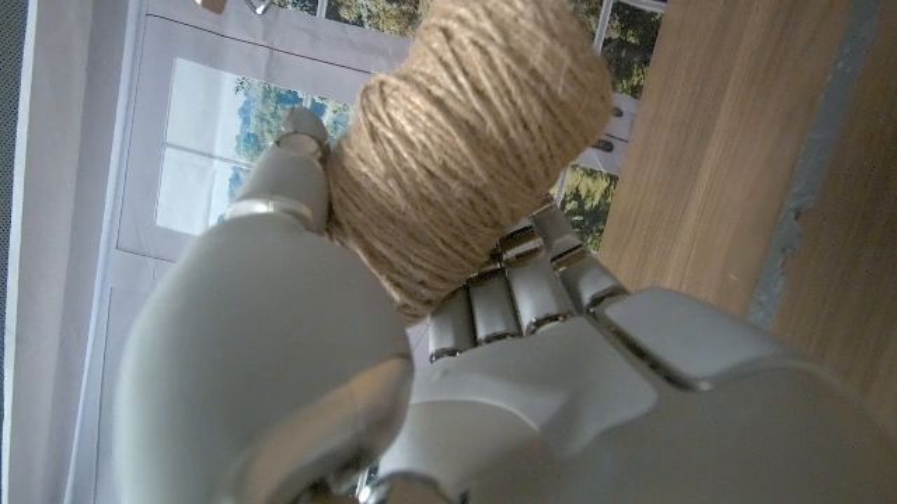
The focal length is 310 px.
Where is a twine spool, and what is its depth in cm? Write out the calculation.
Position in the image: (487, 112)
Edges: (388, 76), (536, 205)
Size in pixels = √((536 − 388)² + (205 − 76)²) = 196 px
Actual size ≈ 5.6 cm
Depth = focal length × actual size ÷ size in pixels = 310 × 5.6 ÷ 196 = 8.9 cm
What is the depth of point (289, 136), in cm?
9.6
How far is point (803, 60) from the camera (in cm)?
22.9
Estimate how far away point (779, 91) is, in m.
0.242
